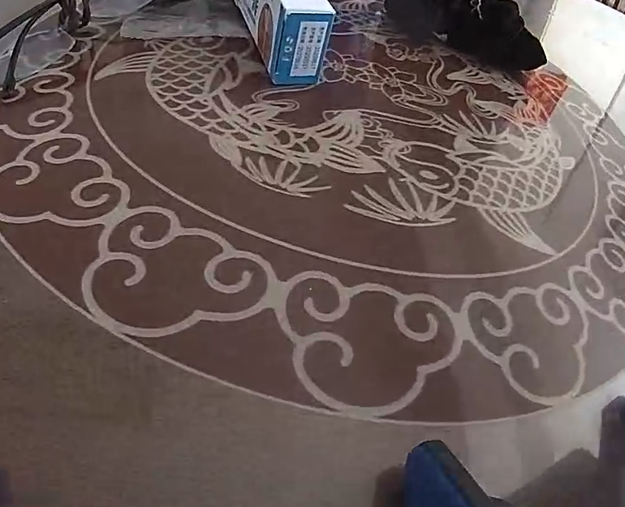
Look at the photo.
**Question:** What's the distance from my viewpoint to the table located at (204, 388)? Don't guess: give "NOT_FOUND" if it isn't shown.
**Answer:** approximately 12.5cm

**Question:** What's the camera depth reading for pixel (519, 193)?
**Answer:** approximately 20.9cm

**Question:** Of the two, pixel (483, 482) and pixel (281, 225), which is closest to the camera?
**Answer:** pixel (483, 482)

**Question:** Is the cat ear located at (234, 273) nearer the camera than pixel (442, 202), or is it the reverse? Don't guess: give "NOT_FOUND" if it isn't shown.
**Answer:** NOT_FOUND

